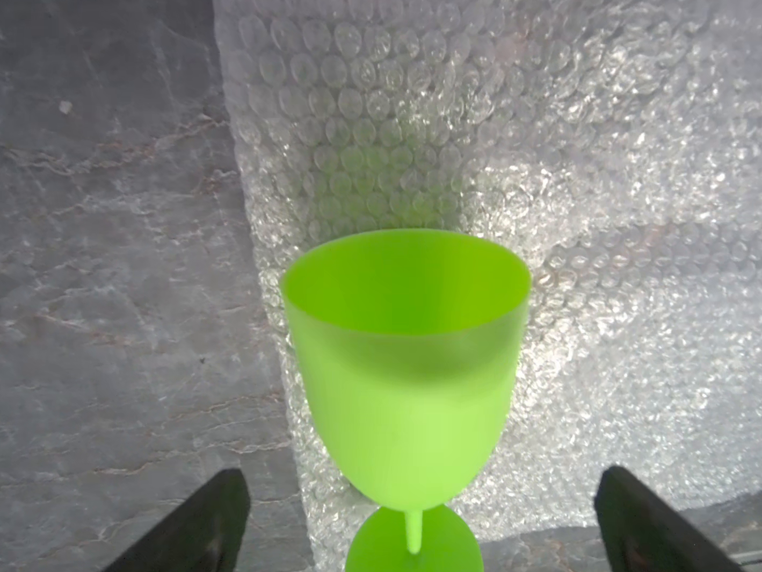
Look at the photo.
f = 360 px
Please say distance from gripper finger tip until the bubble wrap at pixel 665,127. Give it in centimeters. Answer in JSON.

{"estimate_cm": 17.7}

